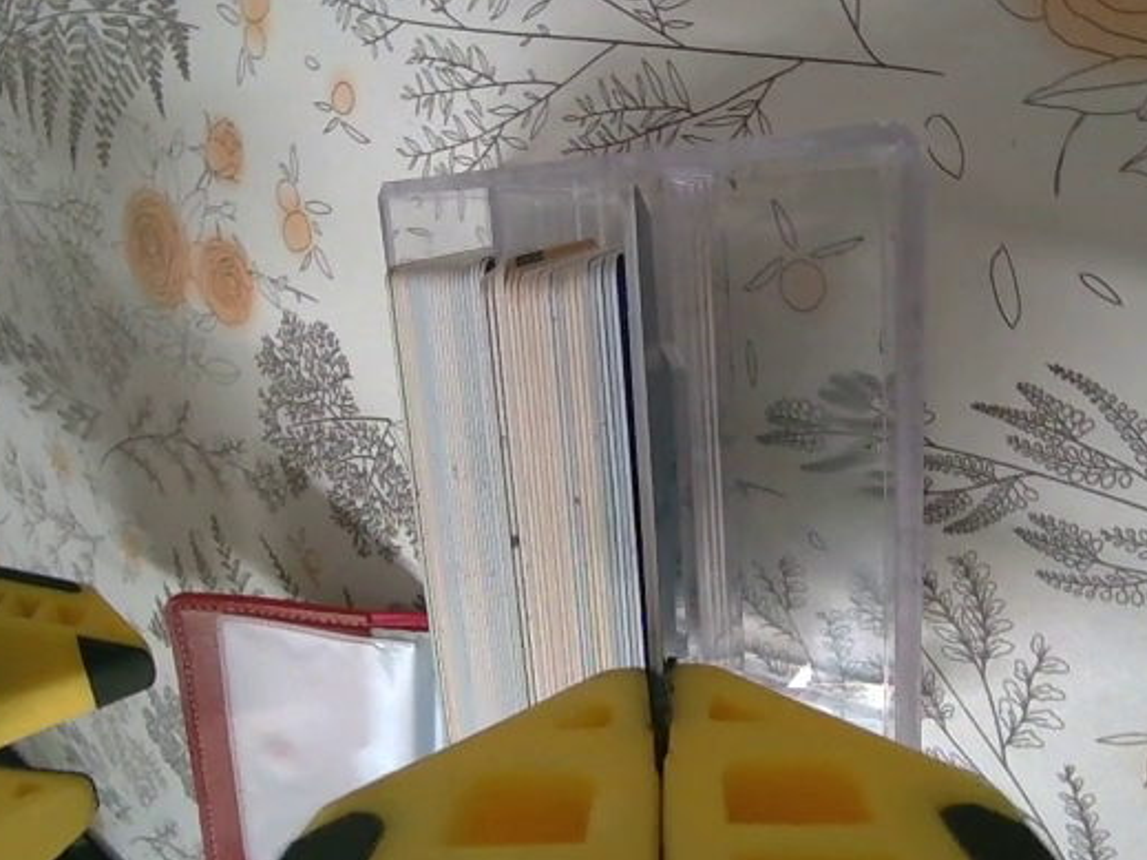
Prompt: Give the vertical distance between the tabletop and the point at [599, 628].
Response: ~6.9 centimetres

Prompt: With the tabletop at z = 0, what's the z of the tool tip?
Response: ~7.8 centimetres

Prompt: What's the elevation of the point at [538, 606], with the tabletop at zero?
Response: ~6.8 centimetres

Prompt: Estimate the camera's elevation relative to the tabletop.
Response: ~14.6 centimetres

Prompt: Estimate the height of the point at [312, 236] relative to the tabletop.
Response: ~0.0 centimetres

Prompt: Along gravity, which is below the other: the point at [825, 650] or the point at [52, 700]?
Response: The point at [825, 650]

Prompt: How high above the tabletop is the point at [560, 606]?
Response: ~6.8 centimetres

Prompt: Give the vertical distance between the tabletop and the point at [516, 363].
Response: ~6.8 centimetres

